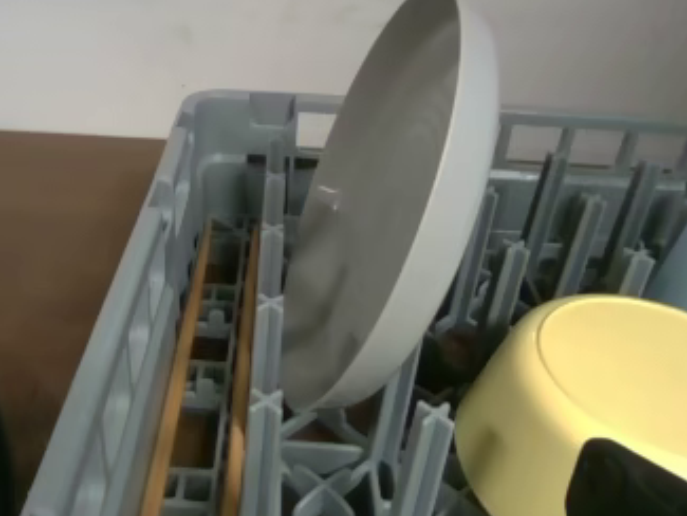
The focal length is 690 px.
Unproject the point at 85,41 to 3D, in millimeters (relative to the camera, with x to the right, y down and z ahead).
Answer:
(-225, -190, 565)

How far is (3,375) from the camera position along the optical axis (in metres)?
0.343

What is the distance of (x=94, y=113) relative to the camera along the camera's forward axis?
600mm

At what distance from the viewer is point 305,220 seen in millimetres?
396

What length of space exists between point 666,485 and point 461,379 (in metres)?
0.285

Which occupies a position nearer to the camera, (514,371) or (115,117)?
(514,371)

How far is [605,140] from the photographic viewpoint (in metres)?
0.500

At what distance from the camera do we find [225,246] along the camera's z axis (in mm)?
445

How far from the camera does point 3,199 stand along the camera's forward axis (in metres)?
0.493

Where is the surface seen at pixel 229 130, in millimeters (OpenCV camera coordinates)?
(-75, -84, 443)

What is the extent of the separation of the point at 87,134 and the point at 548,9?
42.1 cm

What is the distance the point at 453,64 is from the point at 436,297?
0.077 meters

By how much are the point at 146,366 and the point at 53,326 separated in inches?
5.58

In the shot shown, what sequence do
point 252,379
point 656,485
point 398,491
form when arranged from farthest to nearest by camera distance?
point 252,379 > point 398,491 > point 656,485

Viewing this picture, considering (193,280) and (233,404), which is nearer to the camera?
(233,404)

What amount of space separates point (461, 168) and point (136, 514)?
0.175m

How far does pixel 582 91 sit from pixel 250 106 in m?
0.342

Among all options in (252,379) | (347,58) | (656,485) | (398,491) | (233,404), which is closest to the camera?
(656,485)

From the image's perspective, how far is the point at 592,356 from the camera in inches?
10.10

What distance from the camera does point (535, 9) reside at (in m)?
0.602

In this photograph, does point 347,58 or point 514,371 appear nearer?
point 514,371

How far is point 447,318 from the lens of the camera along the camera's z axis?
1.352 feet

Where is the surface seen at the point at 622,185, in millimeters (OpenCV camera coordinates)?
(175, -48, 472)
